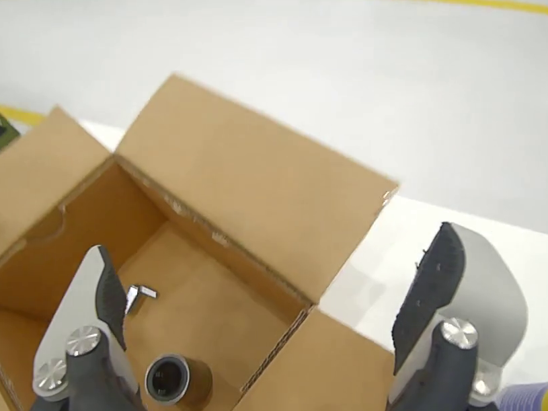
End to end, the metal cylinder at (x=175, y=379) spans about 78mm.
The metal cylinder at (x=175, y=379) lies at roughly 347mm from the camera.
